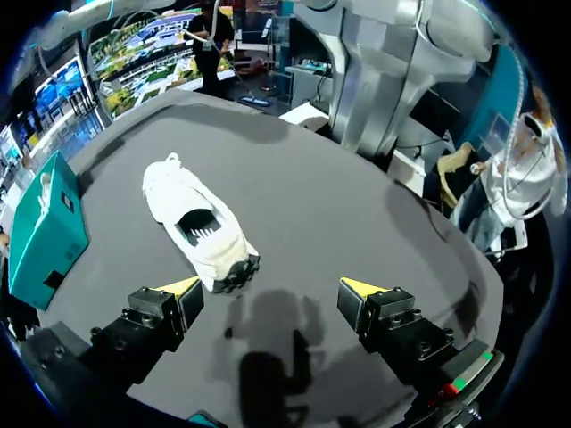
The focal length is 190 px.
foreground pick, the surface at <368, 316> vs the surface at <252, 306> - The surface at <368, 316>.
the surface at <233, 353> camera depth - 20.0cm.
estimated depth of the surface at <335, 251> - 29.8cm.
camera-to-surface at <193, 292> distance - 9.0cm.
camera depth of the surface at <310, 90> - 106.1cm.
